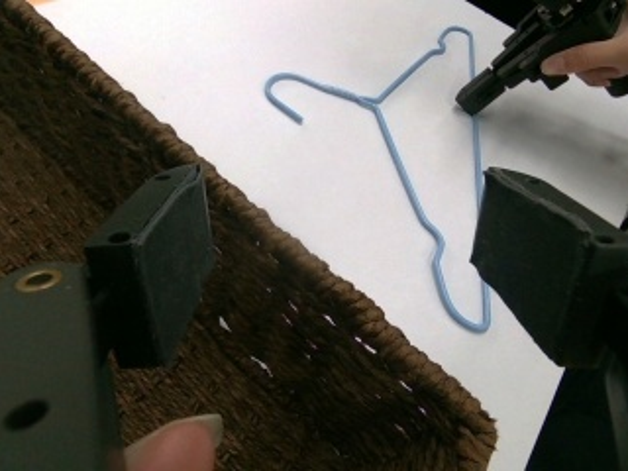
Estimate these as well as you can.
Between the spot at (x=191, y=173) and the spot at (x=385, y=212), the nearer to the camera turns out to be the spot at (x=191, y=173).
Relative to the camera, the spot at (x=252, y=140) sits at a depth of 331 mm.
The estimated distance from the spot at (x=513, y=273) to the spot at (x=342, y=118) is 295 mm.
